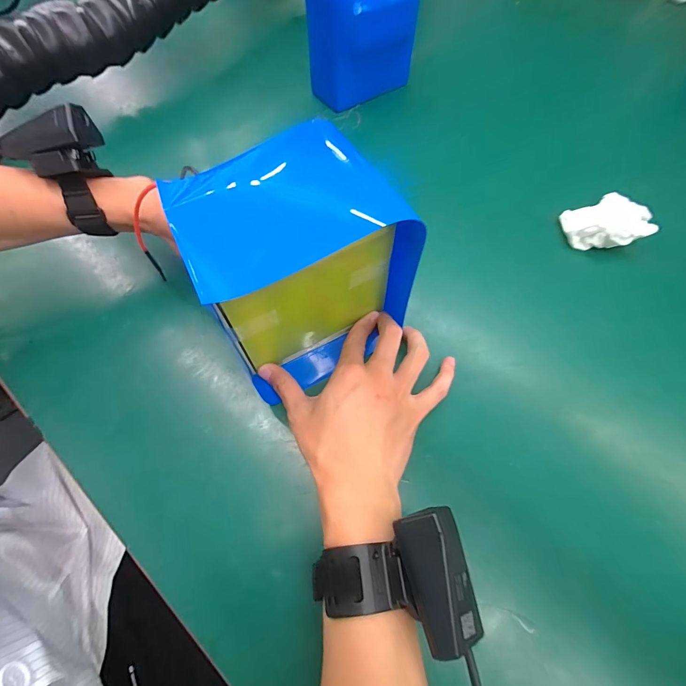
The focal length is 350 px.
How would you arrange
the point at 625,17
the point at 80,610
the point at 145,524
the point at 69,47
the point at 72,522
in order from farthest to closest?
the point at 625,17 → the point at 69,47 → the point at 72,522 → the point at 80,610 → the point at 145,524

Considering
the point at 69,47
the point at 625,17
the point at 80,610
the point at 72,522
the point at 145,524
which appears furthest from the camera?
the point at 625,17

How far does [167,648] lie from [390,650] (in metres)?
0.282

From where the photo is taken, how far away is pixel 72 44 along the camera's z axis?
46.8 centimetres

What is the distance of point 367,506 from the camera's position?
0.757 ft

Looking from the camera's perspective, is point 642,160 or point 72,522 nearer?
point 72,522

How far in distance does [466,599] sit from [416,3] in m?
0.631

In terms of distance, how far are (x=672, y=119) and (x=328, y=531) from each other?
85.8cm

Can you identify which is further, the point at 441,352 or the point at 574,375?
the point at 441,352

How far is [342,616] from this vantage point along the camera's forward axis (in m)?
0.206

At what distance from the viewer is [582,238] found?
395 mm

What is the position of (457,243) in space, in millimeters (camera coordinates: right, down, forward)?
(277, -240, 853)

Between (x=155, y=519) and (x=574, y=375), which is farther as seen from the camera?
(x=574, y=375)

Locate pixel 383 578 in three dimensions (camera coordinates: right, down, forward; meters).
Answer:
(0.025, 0.143, 0.214)

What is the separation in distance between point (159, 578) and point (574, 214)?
1.747 feet

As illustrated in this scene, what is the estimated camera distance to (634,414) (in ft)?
2.314

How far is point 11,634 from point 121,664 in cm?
15.9

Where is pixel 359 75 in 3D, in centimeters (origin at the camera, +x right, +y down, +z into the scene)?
(2.3, -37.2, 49.2)

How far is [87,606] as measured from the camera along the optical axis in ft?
1.117

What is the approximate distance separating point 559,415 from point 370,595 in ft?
2.404

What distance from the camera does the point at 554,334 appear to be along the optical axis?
0.798m

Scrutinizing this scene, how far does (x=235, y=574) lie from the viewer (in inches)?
10.19

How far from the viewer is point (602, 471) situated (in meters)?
0.658
